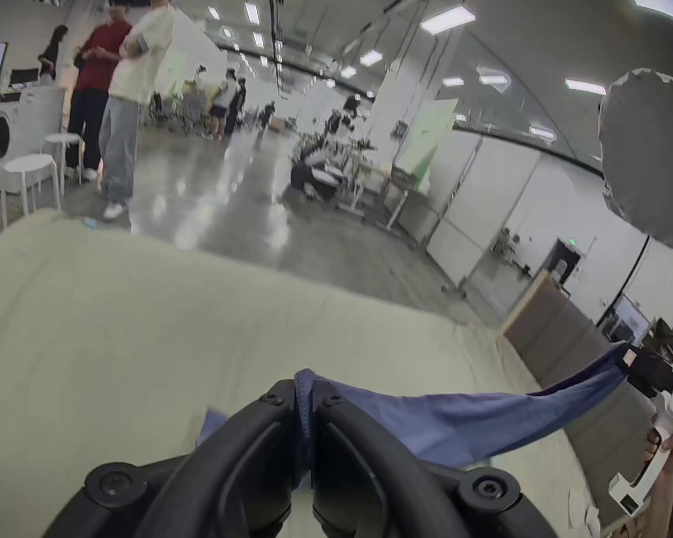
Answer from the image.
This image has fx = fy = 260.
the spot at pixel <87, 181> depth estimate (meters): 1.4
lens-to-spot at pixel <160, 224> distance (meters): 1.5
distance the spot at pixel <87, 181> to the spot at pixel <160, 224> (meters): 1.0
